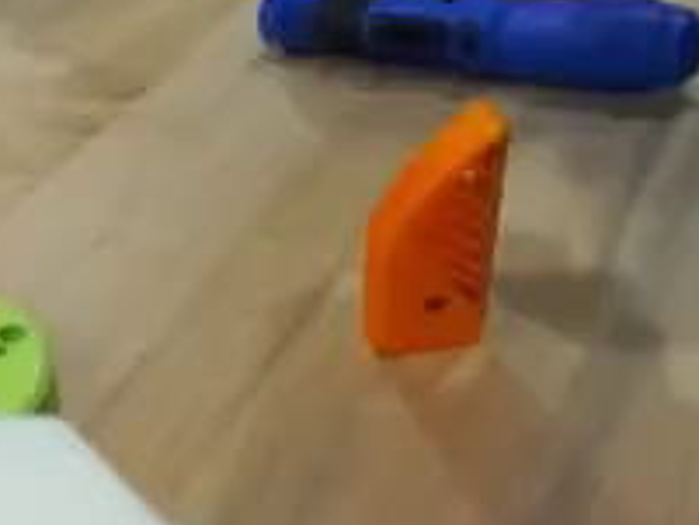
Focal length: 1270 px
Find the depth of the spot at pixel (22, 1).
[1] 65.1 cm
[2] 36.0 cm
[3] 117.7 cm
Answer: [1] 65.1 cm
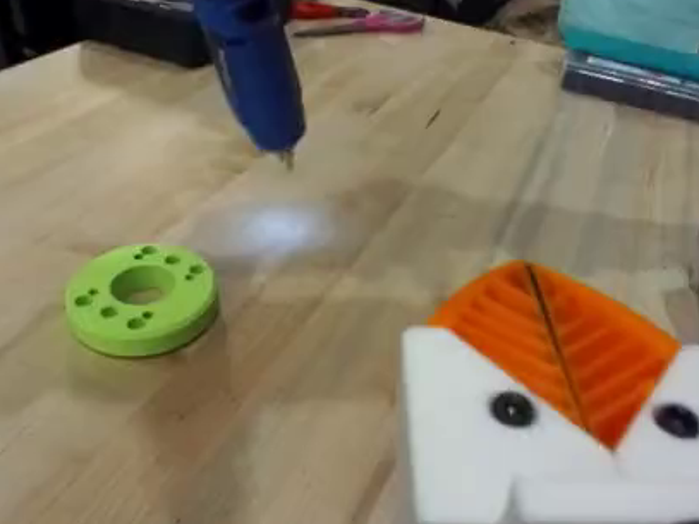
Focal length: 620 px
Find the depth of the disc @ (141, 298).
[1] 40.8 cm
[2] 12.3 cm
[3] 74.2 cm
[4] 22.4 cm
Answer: [1] 40.8 cm
